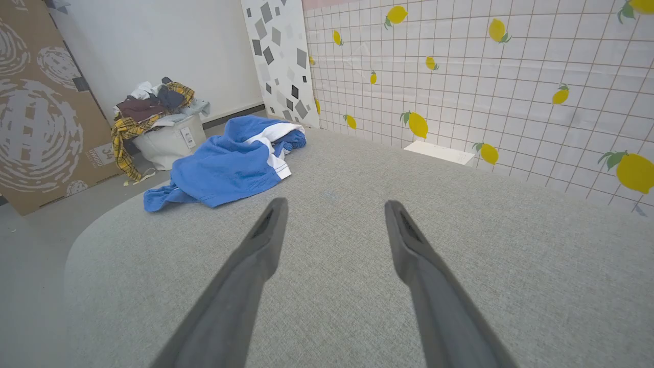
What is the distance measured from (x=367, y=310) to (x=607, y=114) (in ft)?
2.489

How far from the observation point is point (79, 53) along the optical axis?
1.261 metres

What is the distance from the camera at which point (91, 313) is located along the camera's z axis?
9.58 inches

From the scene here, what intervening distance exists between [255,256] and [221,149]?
0.340 m

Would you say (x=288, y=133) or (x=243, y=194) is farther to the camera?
(x=288, y=133)

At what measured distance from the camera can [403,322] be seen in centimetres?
18.5

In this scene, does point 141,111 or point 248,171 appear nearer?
point 248,171

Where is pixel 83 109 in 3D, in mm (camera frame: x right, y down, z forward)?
(-1210, -359, 1204)

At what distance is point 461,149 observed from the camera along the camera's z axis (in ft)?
2.785

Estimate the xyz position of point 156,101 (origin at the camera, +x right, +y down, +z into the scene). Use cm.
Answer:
(-82.2, -38.8, 119.6)

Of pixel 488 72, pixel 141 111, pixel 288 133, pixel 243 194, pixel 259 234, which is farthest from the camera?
pixel 141 111

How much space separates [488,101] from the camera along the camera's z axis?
730 millimetres

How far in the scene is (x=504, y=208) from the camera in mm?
278

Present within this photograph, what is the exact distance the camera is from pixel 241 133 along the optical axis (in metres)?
0.407

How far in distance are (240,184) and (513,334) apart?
33.4 cm

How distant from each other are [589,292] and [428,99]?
2.553 ft

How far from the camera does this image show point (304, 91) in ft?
4.274

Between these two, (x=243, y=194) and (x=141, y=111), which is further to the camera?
(x=141, y=111)

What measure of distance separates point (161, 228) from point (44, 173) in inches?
57.52

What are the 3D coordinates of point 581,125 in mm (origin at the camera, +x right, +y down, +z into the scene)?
(626, -140, 599)

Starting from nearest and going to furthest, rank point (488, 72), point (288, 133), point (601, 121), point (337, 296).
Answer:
point (337, 296), point (288, 133), point (601, 121), point (488, 72)

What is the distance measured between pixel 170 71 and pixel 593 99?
1.976 m

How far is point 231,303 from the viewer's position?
0.065 m
